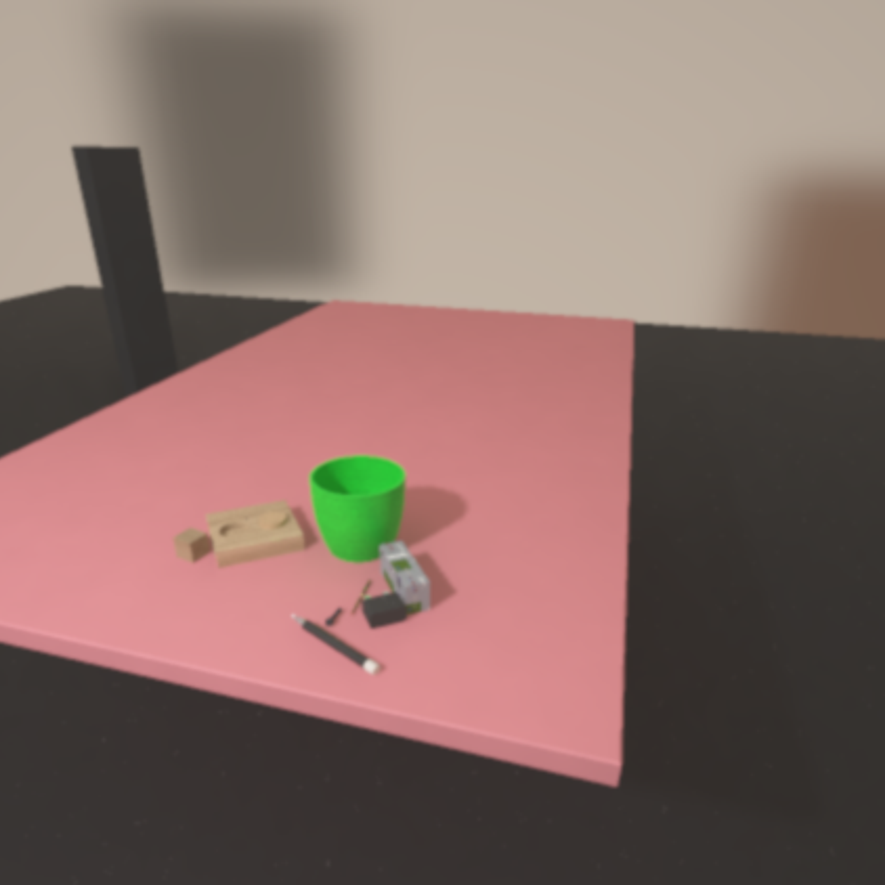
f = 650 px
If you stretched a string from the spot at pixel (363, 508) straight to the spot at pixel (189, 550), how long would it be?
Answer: 9.1in.
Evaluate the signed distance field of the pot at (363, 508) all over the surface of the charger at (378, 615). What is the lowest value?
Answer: 3.0in.
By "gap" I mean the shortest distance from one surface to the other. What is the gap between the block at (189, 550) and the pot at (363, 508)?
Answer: 5.5in.
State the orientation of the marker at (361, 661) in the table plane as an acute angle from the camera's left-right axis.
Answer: 39 deg.
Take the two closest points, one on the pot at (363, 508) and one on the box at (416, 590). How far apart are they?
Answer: 0.6in.
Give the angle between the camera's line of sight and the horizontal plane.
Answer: 23 deg.
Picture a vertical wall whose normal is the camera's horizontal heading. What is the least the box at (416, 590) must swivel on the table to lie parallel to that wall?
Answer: 68 deg.
